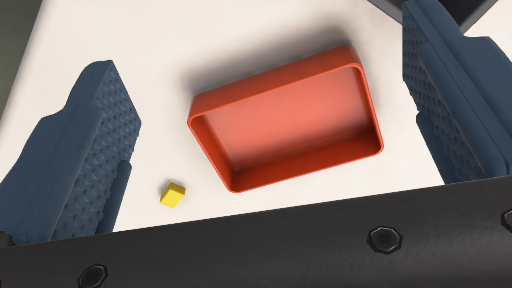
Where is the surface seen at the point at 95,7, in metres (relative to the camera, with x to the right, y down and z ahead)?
(-0.124, -0.105, 0.342)

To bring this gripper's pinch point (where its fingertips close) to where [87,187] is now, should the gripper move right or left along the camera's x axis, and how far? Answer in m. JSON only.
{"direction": "left", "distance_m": 0.047}

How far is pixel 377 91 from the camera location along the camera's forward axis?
1.282 feet

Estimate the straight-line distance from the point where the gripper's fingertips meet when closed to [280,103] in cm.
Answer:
24.5

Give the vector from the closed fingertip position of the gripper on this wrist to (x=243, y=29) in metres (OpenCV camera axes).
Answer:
(-0.011, -0.065, 0.202)

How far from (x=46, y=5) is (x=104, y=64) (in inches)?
9.54

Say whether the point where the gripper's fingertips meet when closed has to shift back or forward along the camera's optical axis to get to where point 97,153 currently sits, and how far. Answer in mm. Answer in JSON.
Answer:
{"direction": "back", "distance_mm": 23}

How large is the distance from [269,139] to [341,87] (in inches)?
3.34

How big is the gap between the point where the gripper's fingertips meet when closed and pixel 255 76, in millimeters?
223

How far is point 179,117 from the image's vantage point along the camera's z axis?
409 millimetres

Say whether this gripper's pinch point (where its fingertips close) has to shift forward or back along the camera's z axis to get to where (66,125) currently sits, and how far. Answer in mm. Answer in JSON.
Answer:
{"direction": "back", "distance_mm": 31}

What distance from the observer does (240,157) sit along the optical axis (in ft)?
1.433

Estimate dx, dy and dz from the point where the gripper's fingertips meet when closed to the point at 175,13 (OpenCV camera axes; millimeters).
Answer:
(-64, -76, 193)

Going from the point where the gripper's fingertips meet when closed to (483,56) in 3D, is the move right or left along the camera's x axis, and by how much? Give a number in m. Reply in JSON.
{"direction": "right", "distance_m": 0.052}

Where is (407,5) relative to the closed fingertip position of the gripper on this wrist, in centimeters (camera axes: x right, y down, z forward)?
(4.4, -1.6, -1.8)

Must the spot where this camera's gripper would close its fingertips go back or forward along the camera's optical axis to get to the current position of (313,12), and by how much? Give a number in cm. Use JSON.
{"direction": "forward", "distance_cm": 19.3}

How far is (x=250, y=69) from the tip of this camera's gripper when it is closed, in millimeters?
229

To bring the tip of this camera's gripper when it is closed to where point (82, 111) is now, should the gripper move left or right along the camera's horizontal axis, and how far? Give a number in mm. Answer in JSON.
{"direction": "left", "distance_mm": 50}

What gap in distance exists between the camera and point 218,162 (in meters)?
0.411

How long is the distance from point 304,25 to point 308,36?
0.010 meters
